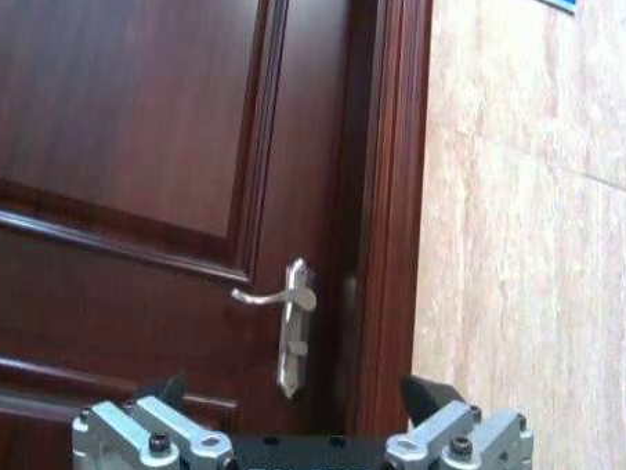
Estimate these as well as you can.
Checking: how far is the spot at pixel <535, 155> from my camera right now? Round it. Looks like 28 in.
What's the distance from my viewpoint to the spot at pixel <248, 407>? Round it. Looks like 24 in.
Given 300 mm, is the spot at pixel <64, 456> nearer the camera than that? no
